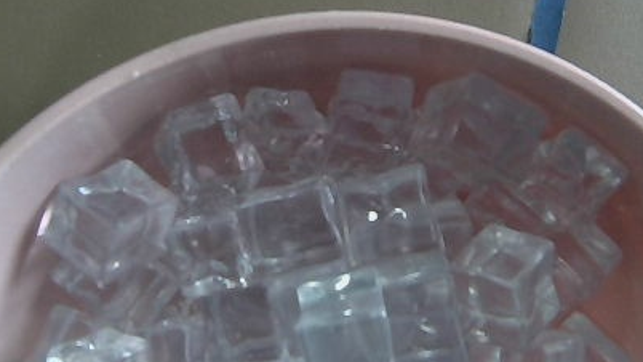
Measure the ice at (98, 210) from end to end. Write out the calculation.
Actual size ≈ 2.9 cm
Edge pixels: (63, 182), (155, 255)
Size in pixels = √((155 - 63)² + (255 - 182)²) = 117 px
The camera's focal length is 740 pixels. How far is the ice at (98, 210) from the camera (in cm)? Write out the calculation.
Distance from the camera = focal length · actual size / size in pixels = 740 · 2.9 / 117 = 18.3 cm
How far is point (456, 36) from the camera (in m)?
0.15
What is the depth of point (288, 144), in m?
0.20
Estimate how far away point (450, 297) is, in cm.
18.9
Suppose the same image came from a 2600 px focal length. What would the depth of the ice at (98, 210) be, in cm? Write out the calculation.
Distance from the camera = focal length · actual size / size in pixels = 2600 · 2.9 / 117 = 64.4 cm
